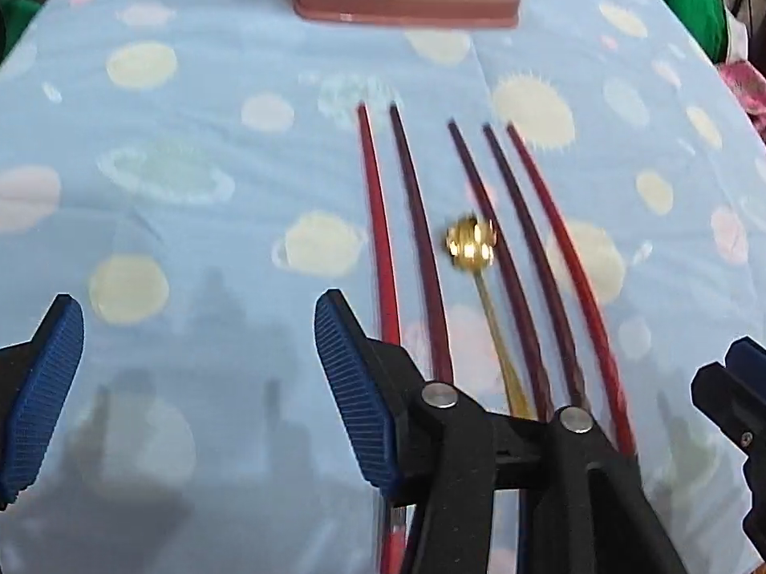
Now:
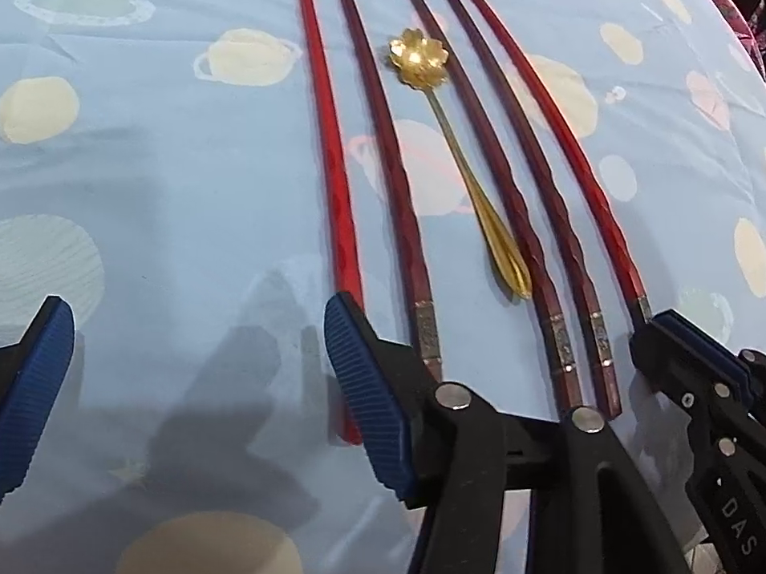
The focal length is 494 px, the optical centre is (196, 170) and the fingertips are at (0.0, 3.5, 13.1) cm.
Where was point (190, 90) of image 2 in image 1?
[269, 280]
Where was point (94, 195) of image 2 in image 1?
[187, 379]
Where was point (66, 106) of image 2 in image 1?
[157, 287]
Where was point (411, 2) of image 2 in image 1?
[466, 172]
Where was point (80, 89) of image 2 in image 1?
[168, 271]
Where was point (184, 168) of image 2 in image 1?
[267, 359]
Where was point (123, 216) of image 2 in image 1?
[214, 400]
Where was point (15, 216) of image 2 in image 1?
[115, 391]
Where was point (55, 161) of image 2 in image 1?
[150, 344]
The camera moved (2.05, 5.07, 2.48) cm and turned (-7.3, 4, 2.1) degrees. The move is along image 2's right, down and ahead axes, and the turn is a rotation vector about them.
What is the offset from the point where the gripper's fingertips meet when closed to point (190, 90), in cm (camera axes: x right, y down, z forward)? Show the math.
Same point in image 1: (269, 280)
Lens distortion: small
With the camera's turn undone = (269, 280) rotated by (7.3, -4, -2.1) degrees = (236, 213)
Disparity in y = 213 − 90 = 123 px
Pixels from centre = 213 − 170 = 43 px
Depth = (focal length × move down − pixels from centre × move ahead) / disparity = (494 × 5.07 − 43 × 2.48) / 123 = (2504.58 − 106.64) / 123 = 2397.94 / 123 = 19.5 cm
Right of the camera = (x − centre x) × depth / focal length = (190 − 196) × 19.5 / 494 = -0.2 cm
Down from the camera = (y − centre y) × depth / focal length = (90 − 170) × 19.5 / 494 = -3.2 cm
Offset = (right, down, depth) − fingertips = (-0.2, -3.2, 19.5) − (0.0, 3.5, 13.1) = (-0.2, -6.7, 6.4) cm
Between the fingers? no
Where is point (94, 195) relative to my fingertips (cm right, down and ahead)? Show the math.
Same point in image 1: (187, 379)
Lens distortion: too large to triangulate
Estimated depth ≈ 16.8 cm
Right of the camera = (x − centre x) × depth / focal length = (94 − 196) × 16.8 / 494 = -3.5 cm
Down from the camera = (y − centre y) × depth / focal length = (195 − 170) × 16.8 / 494 = 0.9 cm
Offset = (right, down, depth) − fingertips = (-3.5, 0.9, 16.8) − (0.0, 3.5, 13.1) = (-3.5, -2.6, 3.7) cm
Between the fingers? no
